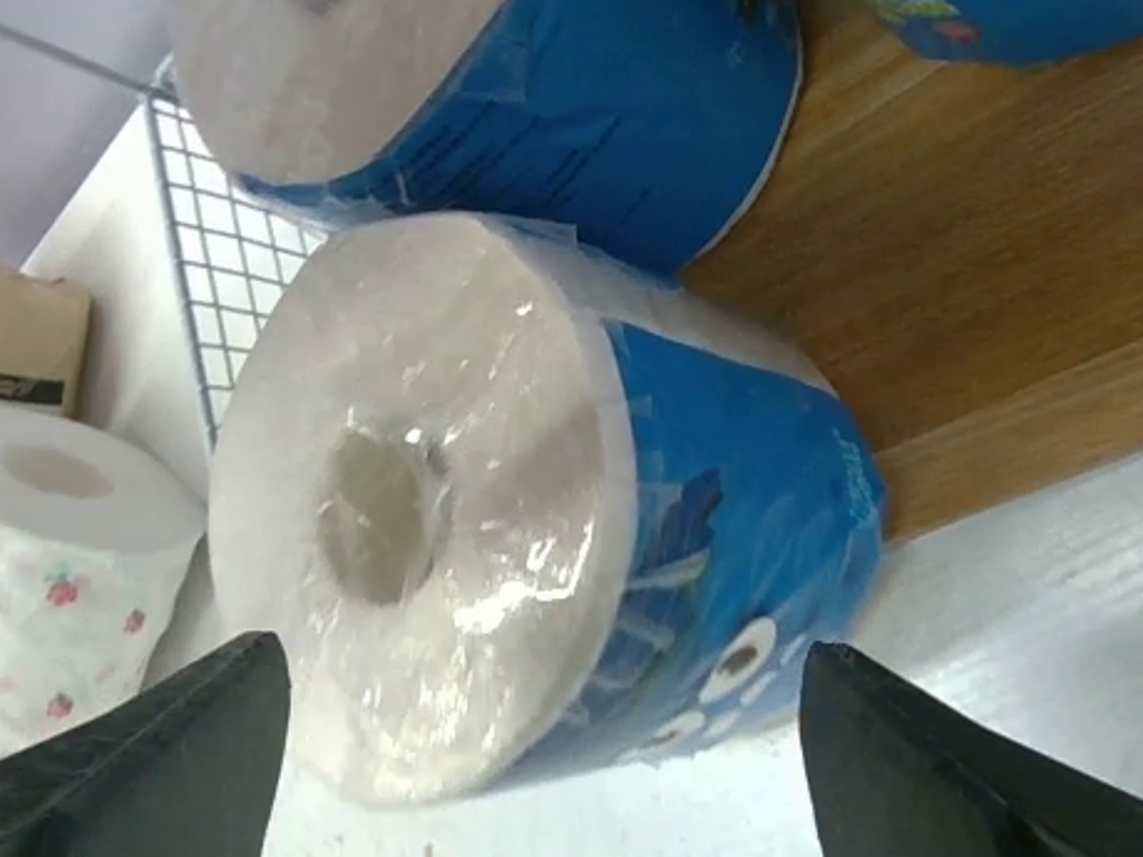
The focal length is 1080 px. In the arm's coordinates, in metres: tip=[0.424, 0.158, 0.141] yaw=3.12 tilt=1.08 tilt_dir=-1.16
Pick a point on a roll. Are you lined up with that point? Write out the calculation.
Roll: pixel (552, 493)
Going straight down, the gripper lands at: (718, 644)
Error right in the image ≈ -0.011 m
Error up in the image ≈ 0.025 m
Image right, in the arm's axes = (cos(yaw), sin(yaw)) = (cos(3.12), sin(3.12)) = (-1.000, 0.022)
Image up, in the arm's axes = (-sin(yaw), cos(yaw)) = (-0.022, -1.000)
Move = error right × image right + error up × image up = -0.011 × (-1.000, 0.022) + 0.025 × (-0.022, -1.000) = (0.010, -0.025) m
Target = tip + move = (0.424, 0.158) + (0.010, -0.025) = (0.434, 0.133) m
Length of the move = √(0.010² + (-0.025)²) = 0.027 m
Lined up (within 0.02 m)? 0.027 ≥ 0.02, so no
